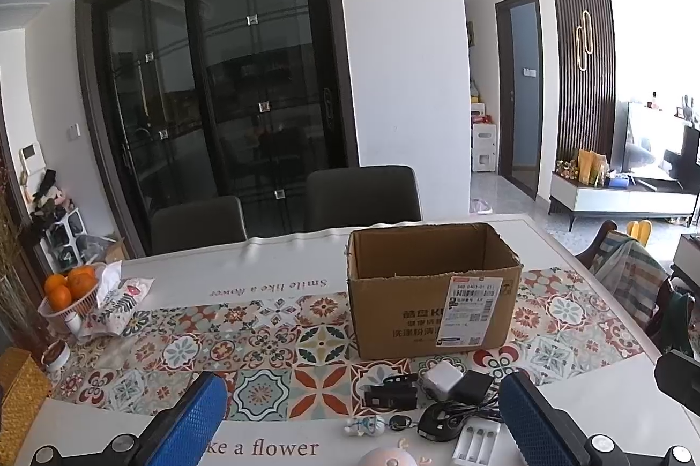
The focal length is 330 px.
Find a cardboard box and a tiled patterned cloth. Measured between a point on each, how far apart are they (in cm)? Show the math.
Cardboard box: at (403, 312), depth ≈ 44.1 cm
Tiled patterned cloth: at (287, 360), depth ≈ 52.1 cm
Gap in the image plane ≈ 20.0 cm
Depth gap = 52.1 - 44.1 = 8.0 cm
Distance = sqrt(gap in the image plane^2 + depth gap^2) = sqrt(20.0^2 + 8.0^2) = 21.5 cm
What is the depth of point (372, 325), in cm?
45.4
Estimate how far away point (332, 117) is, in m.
1.542
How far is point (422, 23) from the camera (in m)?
1.224
